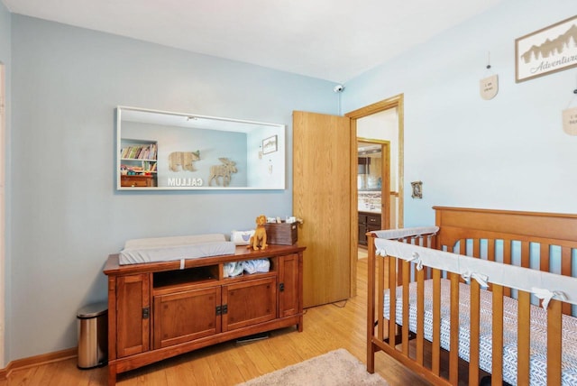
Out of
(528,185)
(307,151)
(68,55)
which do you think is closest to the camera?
(528,185)

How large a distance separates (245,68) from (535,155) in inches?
89.8

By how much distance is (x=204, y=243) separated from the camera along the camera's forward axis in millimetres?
2107

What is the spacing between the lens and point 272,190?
2727mm

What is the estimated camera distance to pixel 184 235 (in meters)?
2.31

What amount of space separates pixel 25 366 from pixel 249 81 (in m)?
2.72

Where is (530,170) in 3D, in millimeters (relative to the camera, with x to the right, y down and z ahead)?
(1443, -132, 1657)

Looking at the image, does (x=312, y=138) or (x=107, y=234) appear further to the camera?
(x=312, y=138)

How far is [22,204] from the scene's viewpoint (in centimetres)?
187

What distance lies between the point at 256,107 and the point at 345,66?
95 centimetres

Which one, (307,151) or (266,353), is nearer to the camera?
(266,353)

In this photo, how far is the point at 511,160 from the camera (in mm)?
1743

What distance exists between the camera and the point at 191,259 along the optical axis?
6.21 ft

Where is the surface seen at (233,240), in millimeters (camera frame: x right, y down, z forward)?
(-476, 406, 2387)

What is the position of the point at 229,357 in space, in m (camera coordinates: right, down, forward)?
(-0.42, 1.17, 1.98)

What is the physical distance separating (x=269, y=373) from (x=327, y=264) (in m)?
1.30

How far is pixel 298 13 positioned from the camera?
6.14 feet

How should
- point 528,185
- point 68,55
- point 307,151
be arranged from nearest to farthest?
point 528,185
point 68,55
point 307,151

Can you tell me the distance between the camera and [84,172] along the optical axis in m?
2.02

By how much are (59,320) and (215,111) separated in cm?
196

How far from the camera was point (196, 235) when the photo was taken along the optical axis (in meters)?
2.32

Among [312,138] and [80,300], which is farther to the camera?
[312,138]

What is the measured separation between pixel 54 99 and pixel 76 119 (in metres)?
0.18
